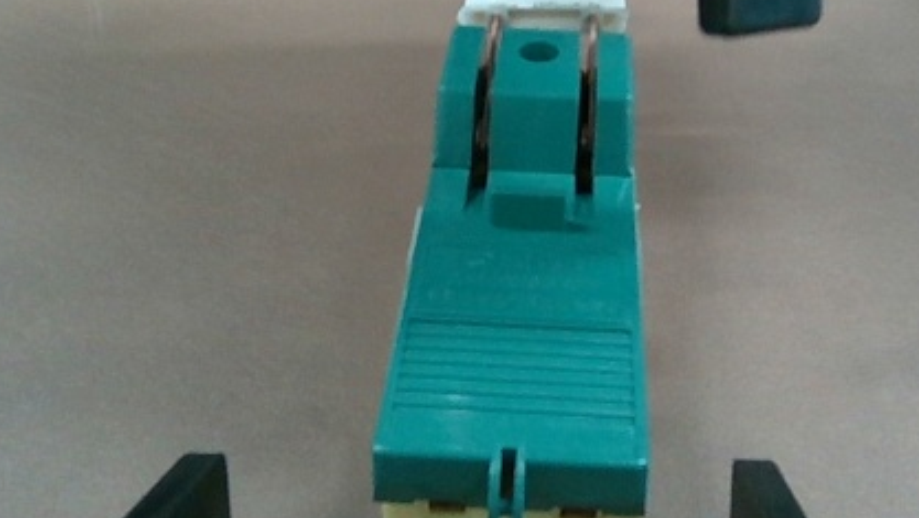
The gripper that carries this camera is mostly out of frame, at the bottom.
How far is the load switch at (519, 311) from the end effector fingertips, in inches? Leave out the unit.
1.7
